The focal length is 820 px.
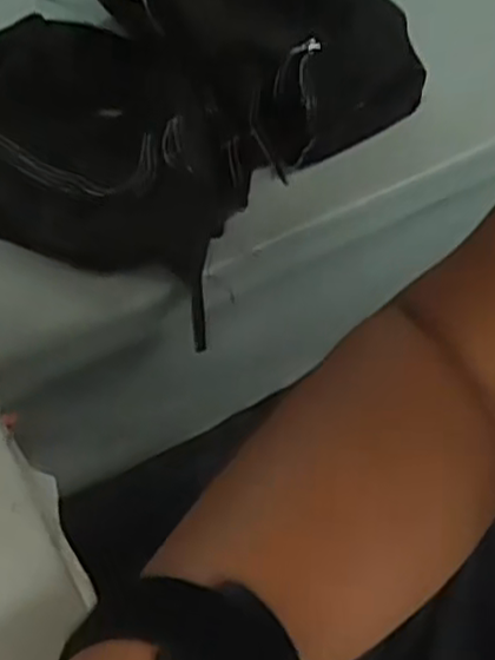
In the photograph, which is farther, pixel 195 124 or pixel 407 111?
pixel 407 111

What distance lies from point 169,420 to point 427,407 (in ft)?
1.900

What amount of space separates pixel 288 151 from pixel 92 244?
0.611 ft

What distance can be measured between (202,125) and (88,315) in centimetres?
17.6

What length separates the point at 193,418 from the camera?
0.882m

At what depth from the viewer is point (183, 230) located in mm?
647

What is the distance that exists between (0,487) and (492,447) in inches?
7.58

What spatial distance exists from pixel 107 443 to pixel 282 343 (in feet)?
0.679

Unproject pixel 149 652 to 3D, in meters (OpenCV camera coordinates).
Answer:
(-0.024, 0.078, 0.193)

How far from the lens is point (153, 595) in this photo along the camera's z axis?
21.4cm

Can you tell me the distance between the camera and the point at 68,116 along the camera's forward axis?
70.0 centimetres

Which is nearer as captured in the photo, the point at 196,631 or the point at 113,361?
the point at 196,631

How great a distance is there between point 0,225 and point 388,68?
36.1cm

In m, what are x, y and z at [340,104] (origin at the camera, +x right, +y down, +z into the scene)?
(0.079, -0.193, 0.716)

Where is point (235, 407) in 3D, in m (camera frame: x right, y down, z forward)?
(-0.014, 0.085, 0.903)

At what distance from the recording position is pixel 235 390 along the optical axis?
879 millimetres

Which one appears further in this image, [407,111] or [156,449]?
[156,449]

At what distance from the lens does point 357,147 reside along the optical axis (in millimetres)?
750

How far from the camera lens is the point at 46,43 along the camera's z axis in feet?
2.367

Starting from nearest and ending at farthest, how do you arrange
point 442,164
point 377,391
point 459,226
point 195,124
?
point 377,391 < point 195,124 < point 442,164 < point 459,226

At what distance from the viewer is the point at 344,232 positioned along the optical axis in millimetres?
752

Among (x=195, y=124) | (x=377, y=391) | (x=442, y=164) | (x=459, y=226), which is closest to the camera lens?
(x=377, y=391)

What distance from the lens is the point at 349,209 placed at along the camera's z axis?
73.0 centimetres
